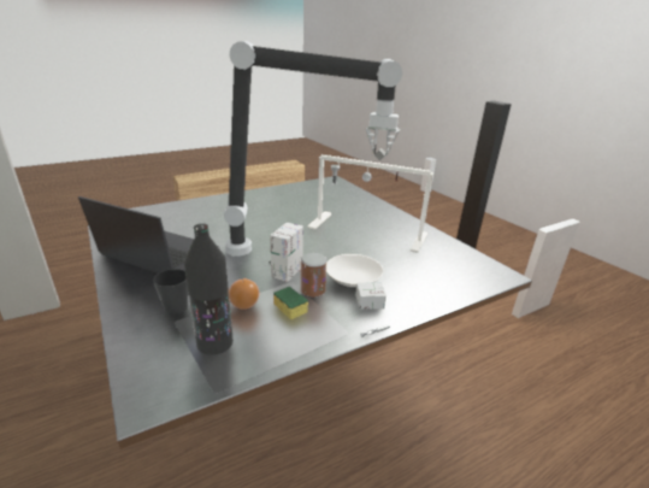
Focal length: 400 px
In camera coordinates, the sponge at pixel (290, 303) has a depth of 3.4 feet.
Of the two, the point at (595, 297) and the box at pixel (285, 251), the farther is the point at (595, 297).
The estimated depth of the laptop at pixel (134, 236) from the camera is 3.9 feet.
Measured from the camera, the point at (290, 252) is 3.9 feet away.
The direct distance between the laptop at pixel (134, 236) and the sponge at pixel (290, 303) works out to 1.7 feet.
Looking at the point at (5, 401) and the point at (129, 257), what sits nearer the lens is the point at (129, 257).
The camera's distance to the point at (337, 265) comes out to 4.2 feet.
